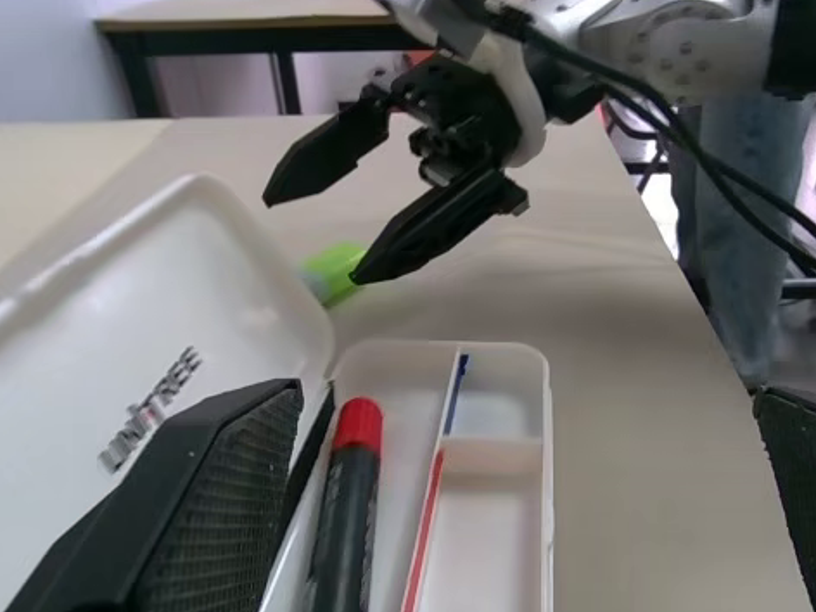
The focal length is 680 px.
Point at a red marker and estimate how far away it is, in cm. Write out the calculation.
Location: (332, 588)
Endpoints: (311, 563), (370, 574)
Size in pixels = sqrt((370 - 311)^2 + (574 - 563)^2) = 60 px
True size ≈ 1.7 cm
Depth = focal length * true size / size in pixels = 680 * 1.7 / 60 = 19.3 cm
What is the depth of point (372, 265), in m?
0.293
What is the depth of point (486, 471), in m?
0.250
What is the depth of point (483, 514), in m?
0.234
